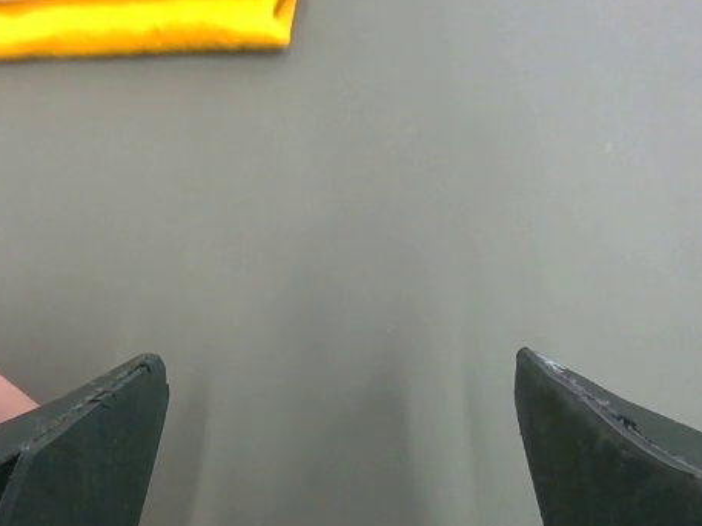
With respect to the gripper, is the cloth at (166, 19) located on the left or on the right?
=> Left.
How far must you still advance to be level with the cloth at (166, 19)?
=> Around 0.177 m.
